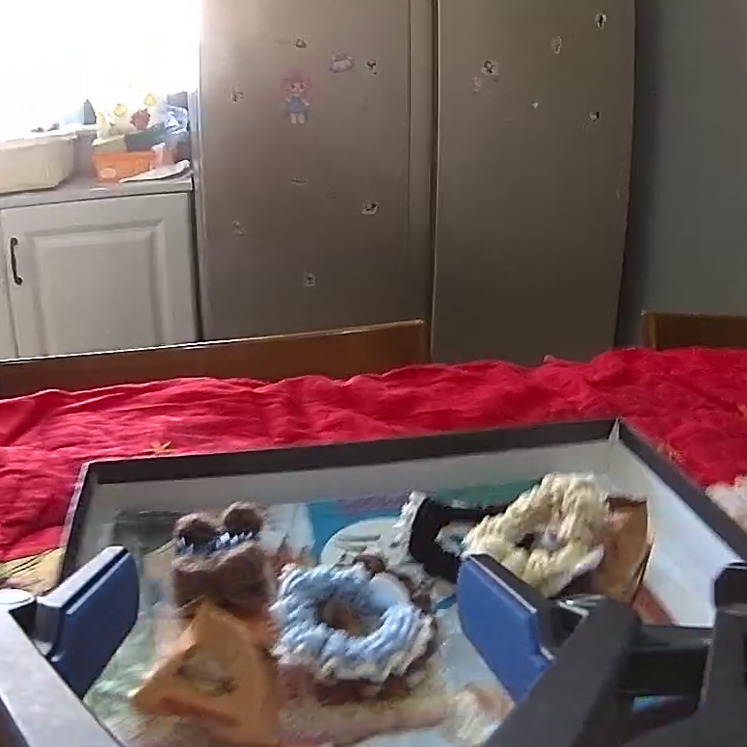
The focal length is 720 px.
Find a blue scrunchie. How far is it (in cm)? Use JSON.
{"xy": [396, 635], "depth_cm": 26.1}
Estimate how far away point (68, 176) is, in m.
1.69
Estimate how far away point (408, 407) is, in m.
0.51
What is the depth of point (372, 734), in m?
0.25
